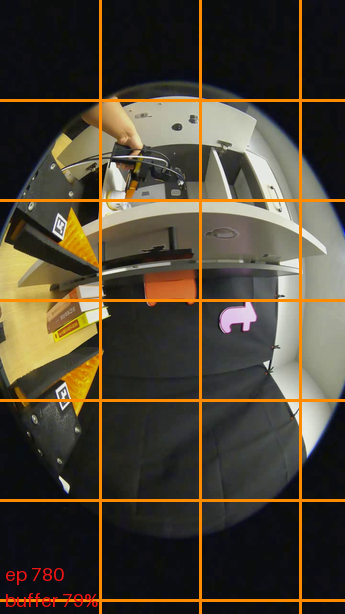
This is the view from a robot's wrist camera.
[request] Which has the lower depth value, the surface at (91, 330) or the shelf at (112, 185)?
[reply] The shelf at (112, 185).
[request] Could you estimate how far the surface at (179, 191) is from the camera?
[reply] Around 59.1 cm.
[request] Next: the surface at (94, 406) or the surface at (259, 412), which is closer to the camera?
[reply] The surface at (259, 412).
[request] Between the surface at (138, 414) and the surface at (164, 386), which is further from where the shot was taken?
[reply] The surface at (164, 386).
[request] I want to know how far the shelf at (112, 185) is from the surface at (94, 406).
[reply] Around 97.7 cm.
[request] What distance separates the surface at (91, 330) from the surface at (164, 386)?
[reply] Around 54.0 cm.
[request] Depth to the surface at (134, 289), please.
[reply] Around 70.5 cm.
